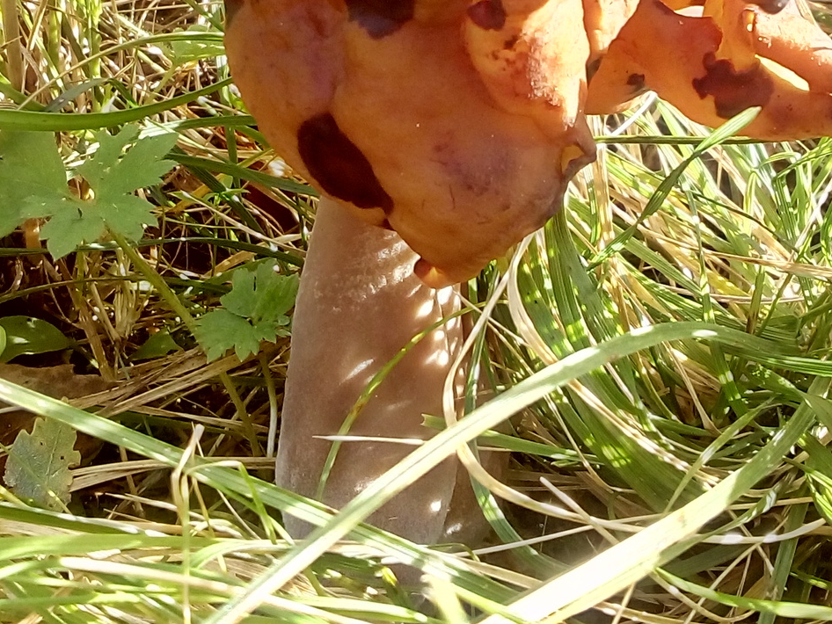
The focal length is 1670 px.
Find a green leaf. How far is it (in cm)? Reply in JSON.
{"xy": [3, 182], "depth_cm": 25.0}
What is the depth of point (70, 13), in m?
0.280
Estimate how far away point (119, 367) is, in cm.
26.2
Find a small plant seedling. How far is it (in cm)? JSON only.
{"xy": [48, 187], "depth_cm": 24.9}
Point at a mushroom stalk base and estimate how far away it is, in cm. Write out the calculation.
Position in the image: (343, 371)
Endpoints: (343, 206), (396, 533)
Apparent size = sqrt((396 - 343)^2 + (533 - 206)^2) = 331 px
Actual size ≈ 4.8 cm
Distance from the camera = focal length * actual size / apparent size = 1670 * 4.8 / 331 = 24.2 cm
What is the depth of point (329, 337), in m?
0.242
